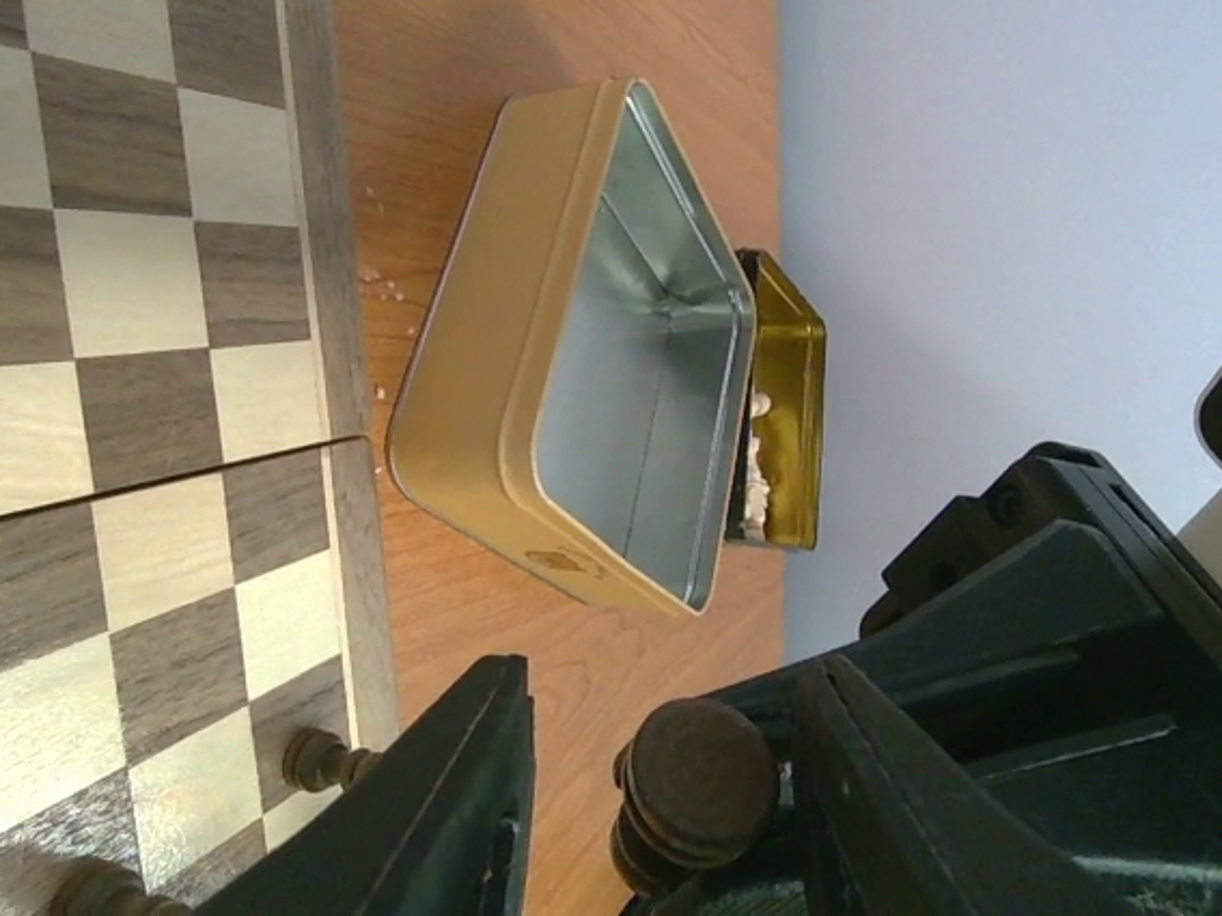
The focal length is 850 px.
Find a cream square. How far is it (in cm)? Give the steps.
Pixel: (164, 537)
Opposite edges: (100, 563), (226, 542)
Apparent size = sqrt((226 - 100)^2 + (563 - 542)^2) = 128 px
Actual size: about 2.8 cm
Depth = focal length * actual size / apparent size = 850 * 2.8 / 128 = 18.6 cm
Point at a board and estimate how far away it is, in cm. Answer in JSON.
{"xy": [169, 324], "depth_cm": 18.6}
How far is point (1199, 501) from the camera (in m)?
0.657
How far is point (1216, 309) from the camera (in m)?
0.649
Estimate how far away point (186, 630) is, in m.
0.189
